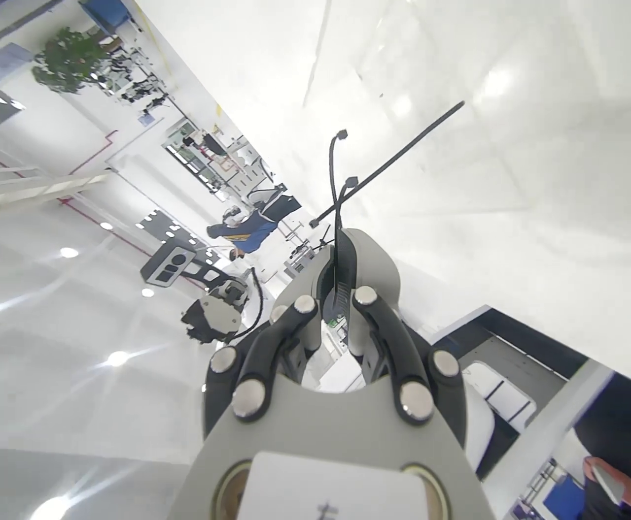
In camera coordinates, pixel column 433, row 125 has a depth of 4.9 in.
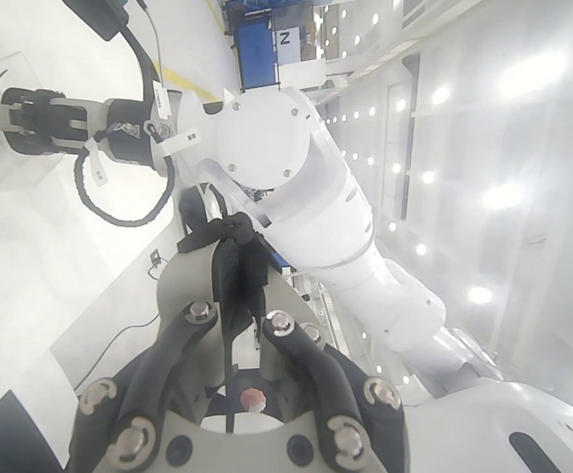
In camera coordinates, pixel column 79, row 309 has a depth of 13.1 in.
